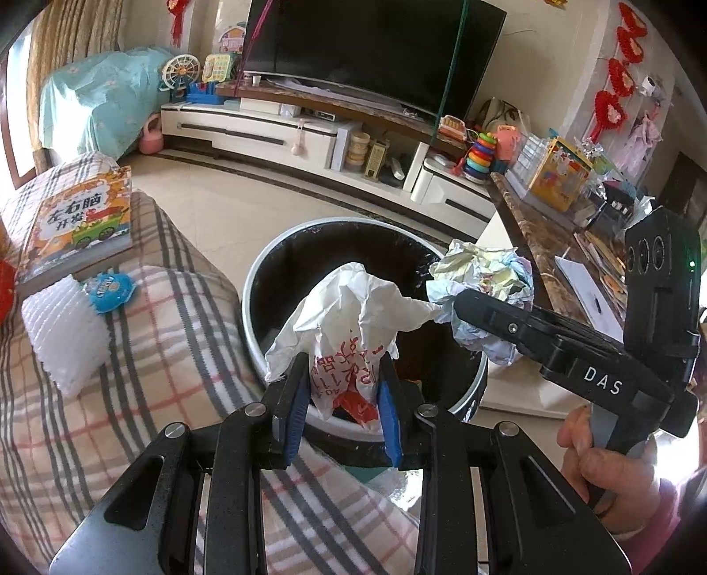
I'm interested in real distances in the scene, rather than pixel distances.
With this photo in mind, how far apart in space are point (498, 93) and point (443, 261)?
146.3cm

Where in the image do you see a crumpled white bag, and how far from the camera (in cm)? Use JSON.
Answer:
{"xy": [349, 319], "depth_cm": 9.7}

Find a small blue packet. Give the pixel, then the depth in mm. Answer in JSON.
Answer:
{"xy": [108, 288], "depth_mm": 160}

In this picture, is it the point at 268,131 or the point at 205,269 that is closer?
the point at 205,269

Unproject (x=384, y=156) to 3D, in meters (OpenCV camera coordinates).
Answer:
(0.207, -0.629, 1.161)

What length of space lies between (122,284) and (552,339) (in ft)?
0.925

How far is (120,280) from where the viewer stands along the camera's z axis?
170mm

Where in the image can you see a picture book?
[80, 221]

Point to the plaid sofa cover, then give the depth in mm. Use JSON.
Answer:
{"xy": [146, 345], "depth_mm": 154}

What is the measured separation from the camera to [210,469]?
2.52 inches

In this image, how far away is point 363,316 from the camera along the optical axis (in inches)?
3.71

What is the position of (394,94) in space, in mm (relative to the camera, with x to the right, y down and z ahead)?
(255, -913, 1015)

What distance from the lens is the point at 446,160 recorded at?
3.528 ft

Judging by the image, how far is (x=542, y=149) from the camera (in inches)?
21.81

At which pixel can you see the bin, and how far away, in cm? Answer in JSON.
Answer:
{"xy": [274, 266], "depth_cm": 22.3}

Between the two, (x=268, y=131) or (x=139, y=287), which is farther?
(x=268, y=131)

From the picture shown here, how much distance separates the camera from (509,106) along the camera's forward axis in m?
0.934

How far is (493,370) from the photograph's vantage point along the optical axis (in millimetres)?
636

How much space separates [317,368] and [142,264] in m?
0.198

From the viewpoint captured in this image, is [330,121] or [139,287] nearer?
[139,287]

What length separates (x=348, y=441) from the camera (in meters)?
0.160

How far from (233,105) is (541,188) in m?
1.431
